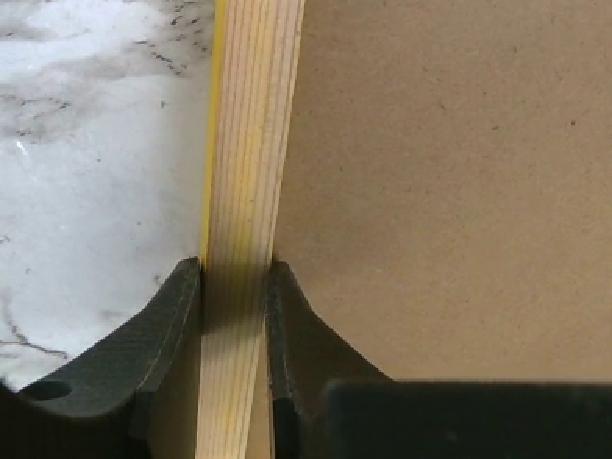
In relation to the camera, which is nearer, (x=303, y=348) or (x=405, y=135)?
(x=303, y=348)

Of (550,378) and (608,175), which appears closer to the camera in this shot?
(608,175)

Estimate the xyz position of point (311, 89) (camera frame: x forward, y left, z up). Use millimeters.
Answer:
(128, -1, 29)

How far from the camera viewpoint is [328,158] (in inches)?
5.40

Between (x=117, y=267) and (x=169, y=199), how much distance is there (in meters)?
0.024

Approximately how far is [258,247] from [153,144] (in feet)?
0.111

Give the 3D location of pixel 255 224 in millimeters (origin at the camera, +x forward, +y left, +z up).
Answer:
(133, 11, 1)

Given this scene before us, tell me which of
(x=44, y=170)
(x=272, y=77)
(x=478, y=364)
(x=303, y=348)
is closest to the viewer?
(x=303, y=348)

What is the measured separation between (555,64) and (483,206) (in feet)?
0.120

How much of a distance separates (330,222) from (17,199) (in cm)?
7.4

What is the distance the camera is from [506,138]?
142 millimetres

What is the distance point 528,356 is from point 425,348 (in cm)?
3.3

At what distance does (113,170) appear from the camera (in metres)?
0.140

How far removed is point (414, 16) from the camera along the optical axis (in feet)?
0.404

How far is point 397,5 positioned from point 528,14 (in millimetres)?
28

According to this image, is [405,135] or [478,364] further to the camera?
[478,364]

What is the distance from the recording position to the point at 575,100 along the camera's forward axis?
0.459 feet

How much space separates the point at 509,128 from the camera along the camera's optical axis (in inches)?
5.54

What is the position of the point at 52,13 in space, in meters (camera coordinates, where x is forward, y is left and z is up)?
(0.119, 0.052, 0.044)

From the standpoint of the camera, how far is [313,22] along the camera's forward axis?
0.393 feet

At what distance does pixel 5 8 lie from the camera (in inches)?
4.59

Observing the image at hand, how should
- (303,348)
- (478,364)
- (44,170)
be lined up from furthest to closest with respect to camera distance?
(478,364), (44,170), (303,348)

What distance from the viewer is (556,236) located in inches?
6.32
